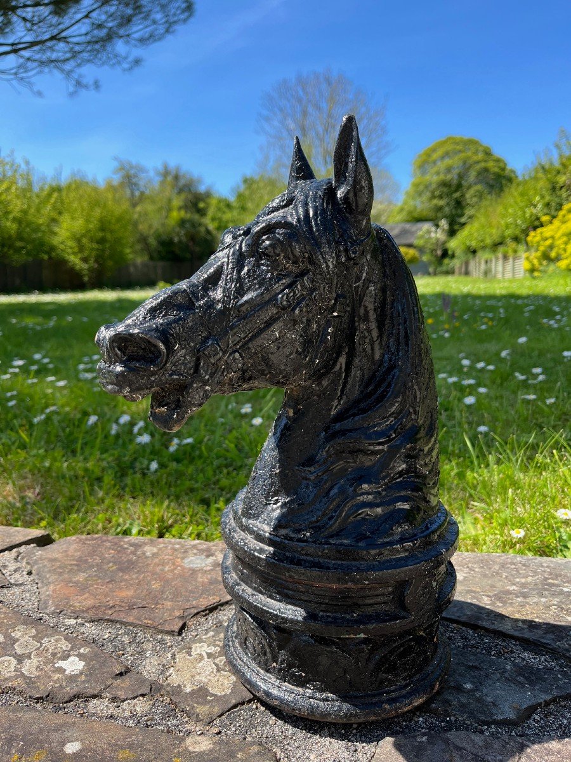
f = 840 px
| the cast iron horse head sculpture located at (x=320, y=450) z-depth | 42.6 centimetres. |
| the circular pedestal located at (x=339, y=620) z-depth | 42.0 centimetres. |
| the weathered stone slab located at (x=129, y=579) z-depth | 59.4 centimetres. |
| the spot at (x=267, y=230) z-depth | 39.1 centimetres. |
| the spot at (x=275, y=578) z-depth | 43.4 centimetres. |
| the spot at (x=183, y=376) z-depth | 38.6 centimetres. |
